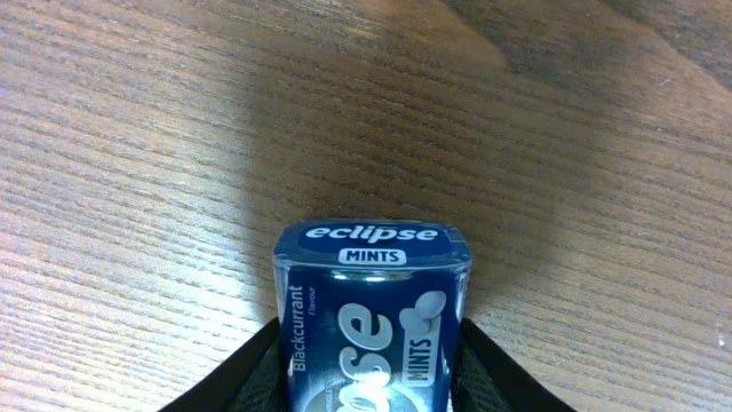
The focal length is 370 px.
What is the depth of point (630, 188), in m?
0.089
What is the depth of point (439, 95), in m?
0.084
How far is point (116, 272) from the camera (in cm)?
10.1
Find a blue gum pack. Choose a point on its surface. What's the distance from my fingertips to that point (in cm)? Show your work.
Where the fingertips would meet: at (364, 338), depth ≈ 9.5 cm
Blue gum pack: at (372, 274), depth ≈ 7.0 cm
Forward = object depth - fingertip depth = 7.0 - 9.5 = -2.5 cm
Right of the fingertips ≈ 0.2 cm
Down from the fingertips ≈ -2.1 cm
Total distance = √(forward² + right² + down²) = √((-2.5)² + 0.2² + (-2.1)²) = 3.3 cm
